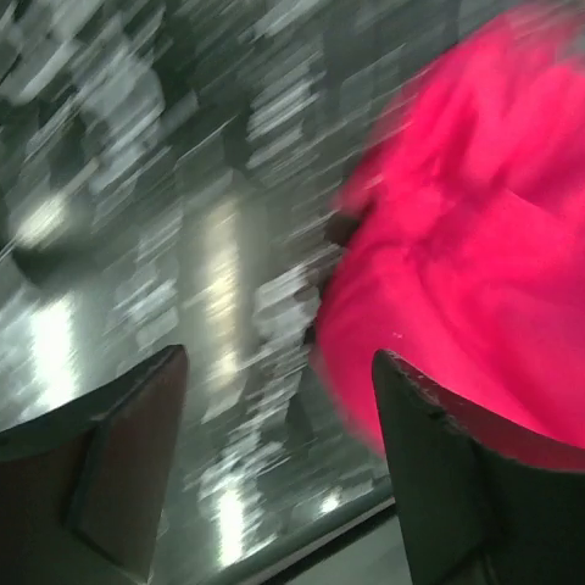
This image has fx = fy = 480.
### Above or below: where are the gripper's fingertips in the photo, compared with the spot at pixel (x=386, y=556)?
above

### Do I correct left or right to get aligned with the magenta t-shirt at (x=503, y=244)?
right

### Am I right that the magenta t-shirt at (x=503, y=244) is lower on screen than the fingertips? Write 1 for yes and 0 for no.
0

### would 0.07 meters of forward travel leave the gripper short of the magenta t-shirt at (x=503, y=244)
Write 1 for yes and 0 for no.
1

